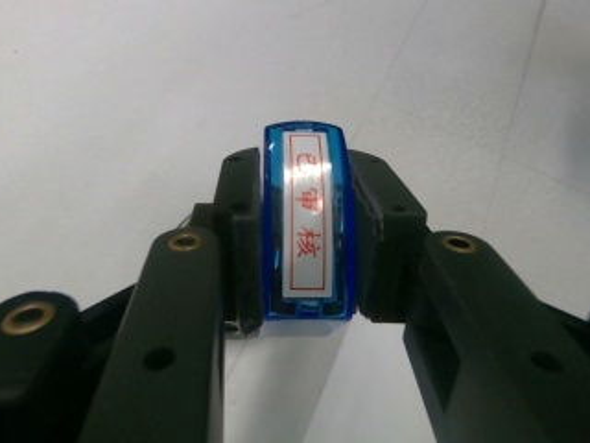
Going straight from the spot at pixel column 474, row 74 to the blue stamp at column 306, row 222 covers 26.6 cm.
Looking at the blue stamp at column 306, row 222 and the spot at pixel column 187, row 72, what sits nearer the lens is the blue stamp at column 306, row 222.
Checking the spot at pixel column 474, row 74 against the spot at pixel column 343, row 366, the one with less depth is the spot at pixel column 343, row 366.
